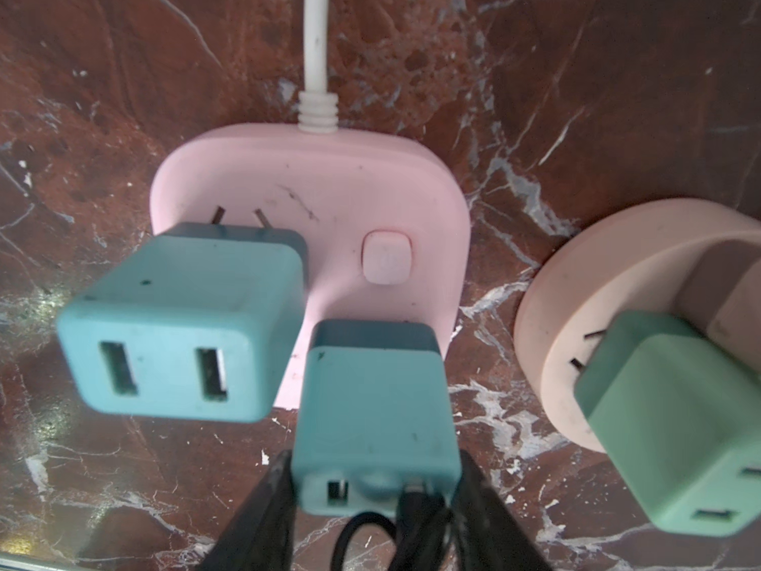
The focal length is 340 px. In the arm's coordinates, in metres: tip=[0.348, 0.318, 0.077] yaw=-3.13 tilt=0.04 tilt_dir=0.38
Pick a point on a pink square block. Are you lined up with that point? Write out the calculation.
Pink square block: at (315, 173)
Where the gripper would land: (364, 465)
Error right in the picture ≈ -0.015 m
Error up in the picture ≈ 0.066 m
Picture right, in the arm's axes = (cos(yaw), sin(yaw)) = (cos(-3.13), sin(-3.13)) = (-1.000, -0.012)
Picture up, in the arm's axes = (-sin(yaw), cos(yaw)) = (0.012, -1.000)
Move = error right * picture right + error up * picture up = -0.015 * (-1.000, -0.012) + 0.066 * (0.012, -1.000) = (0.016, -0.066) m
Goal = tip + move = (0.348, 0.318) + (0.016, -0.066) = (0.364, 0.252) m
Length of the move = sqrt(0.016^2 + (-0.066)^2) = 0.068 m
Lined up (within 0.02 m)? 0.068 >= 0.02, so no
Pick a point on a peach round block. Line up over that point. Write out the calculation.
Peach round block: at (552, 300)
Where the gripper would land: (364, 465)
Error right in the picture ≈ 0.069 m
Error up in the picture ≈ 0.019 m
Picture right, in the arm's axes = (cos(yaw), sin(yaw)) = (cos(-3.13), sin(-3.13)) = (-1.000, -0.012)
Picture up, in the arm's axes = (-sin(yaw), cos(yaw)) = (0.012, -1.000)
Move = error right * picture right + error up * picture up = 0.069 * (-1.000, -0.012) + 0.019 * (0.012, -1.000) = (-0.069, -0.020) m
Goal = tip + move = (0.348, 0.318) + (-0.069, -0.020) = (0.279, 0.298) m
Length of the move = sqrt((-0.069)^2 + (-0.020)^2) = 0.072 m
Lined up to begin with (within 0.02 m)? 0.072 >= 0.02, so no
